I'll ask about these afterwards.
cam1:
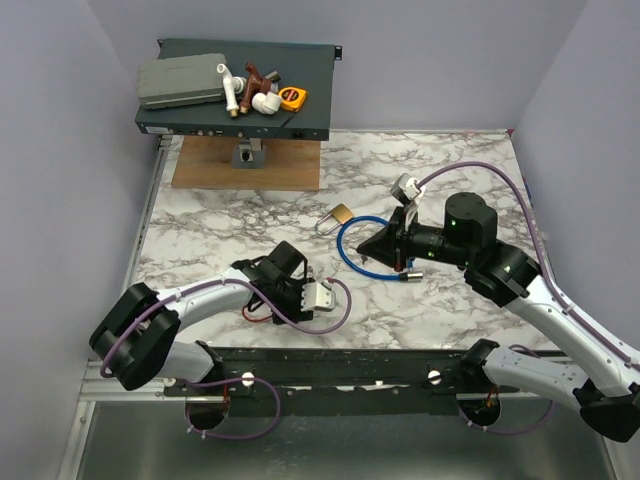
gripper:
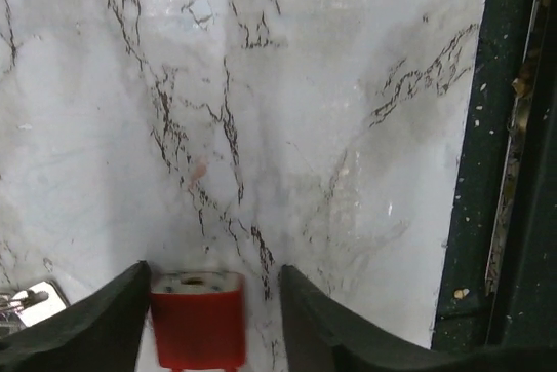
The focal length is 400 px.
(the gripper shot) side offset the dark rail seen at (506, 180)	right 11 cm
